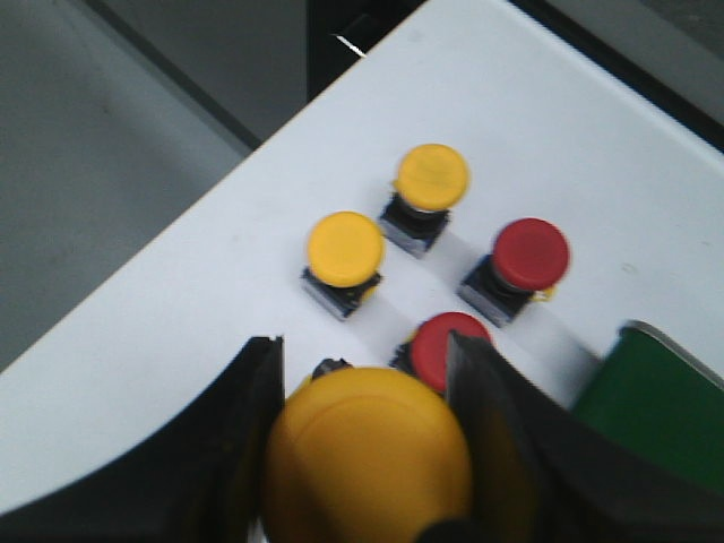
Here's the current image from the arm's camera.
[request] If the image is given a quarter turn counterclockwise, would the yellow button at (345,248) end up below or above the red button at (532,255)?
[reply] Below.
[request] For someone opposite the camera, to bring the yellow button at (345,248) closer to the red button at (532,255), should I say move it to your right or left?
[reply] Left.
